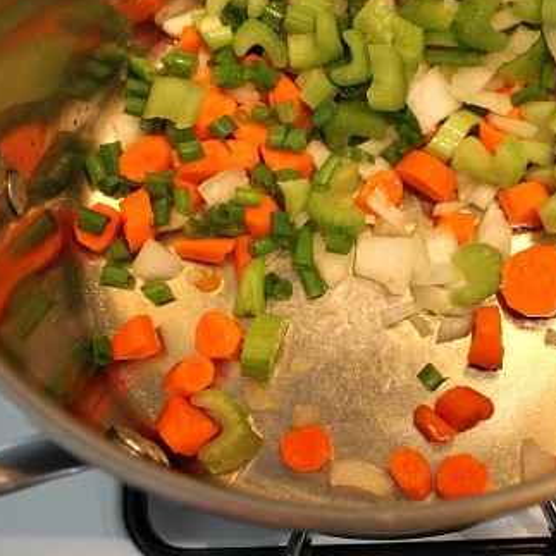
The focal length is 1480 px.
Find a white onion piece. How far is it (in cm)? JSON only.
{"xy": [431, 97], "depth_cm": 46.1}
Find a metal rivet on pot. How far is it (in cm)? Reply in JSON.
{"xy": [136, 444], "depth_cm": 38.2}
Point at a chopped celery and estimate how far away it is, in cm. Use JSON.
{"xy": [231, 432], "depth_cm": 42.4}
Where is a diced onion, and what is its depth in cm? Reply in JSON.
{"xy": [360, 477], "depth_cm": 42.8}
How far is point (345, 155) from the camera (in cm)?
46.1
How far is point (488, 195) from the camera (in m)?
0.458
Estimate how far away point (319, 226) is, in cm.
45.3
